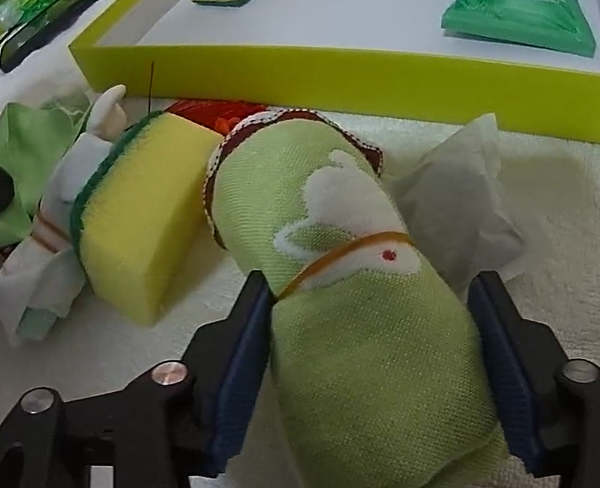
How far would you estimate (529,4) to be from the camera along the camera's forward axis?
0.177 meters

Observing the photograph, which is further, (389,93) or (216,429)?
(389,93)

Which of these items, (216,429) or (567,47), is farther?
(567,47)

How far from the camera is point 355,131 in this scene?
179 millimetres

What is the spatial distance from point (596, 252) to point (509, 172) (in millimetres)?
44

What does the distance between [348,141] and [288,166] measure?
21mm

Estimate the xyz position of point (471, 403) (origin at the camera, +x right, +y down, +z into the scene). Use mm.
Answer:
(33, 33, 85)

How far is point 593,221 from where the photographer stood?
0.434 ft

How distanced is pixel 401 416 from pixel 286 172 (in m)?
0.065

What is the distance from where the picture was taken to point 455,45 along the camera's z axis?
0.620 feet

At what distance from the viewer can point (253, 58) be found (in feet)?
0.574

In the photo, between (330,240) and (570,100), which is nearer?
(330,240)

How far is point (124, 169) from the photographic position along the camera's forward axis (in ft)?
0.434

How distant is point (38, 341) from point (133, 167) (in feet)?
0.302

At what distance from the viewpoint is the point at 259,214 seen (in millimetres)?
116

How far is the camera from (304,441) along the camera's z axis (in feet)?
0.296

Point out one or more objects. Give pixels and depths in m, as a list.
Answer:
- crumpled white tissue [463, 196]: 0.132 m
- green packet [516, 10]: 0.177 m
- rolled green towel [373, 301]: 0.097 m

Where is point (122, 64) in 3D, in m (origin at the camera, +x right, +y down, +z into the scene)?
(-0.093, -0.086, 0.212)
